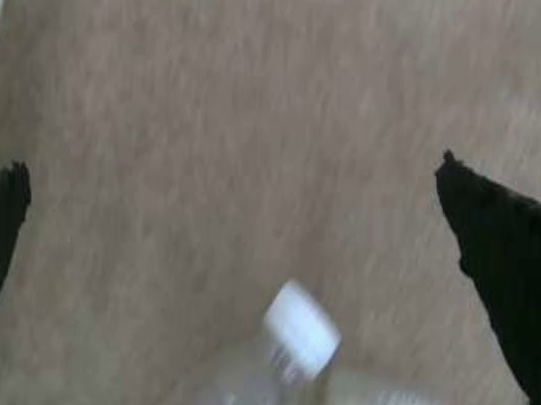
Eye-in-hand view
(1) Estimate the distance from the camera to the spot at (200, 48).
A) 19 inches
B) 32 inches
C) 55 inches
D) 11 inches
Solution: D
(2) At what distance from the camera does the spot at (68, 213) appear?
A) 8 inches
B) 11 inches
Solution: B
(3) How far from the camera would you say the spot at (86, 135) is?
A) 11 inches
B) 97 inches
C) 47 inches
D) 23 inches
Solution: A
(4) Please report the distance between the lens and the spot at (521, 163).
A) 6 inches
B) 3 inches
C) 11 inches
Solution: C
(5) How far does the spot at (256, 22) lie from the point of view of this shot?
A) 19 inches
B) 11 inches
Solution: B
(6) From this vantage point, how far off is the spot at (299, 93)?
A) 7 inches
B) 11 inches
Solution: B
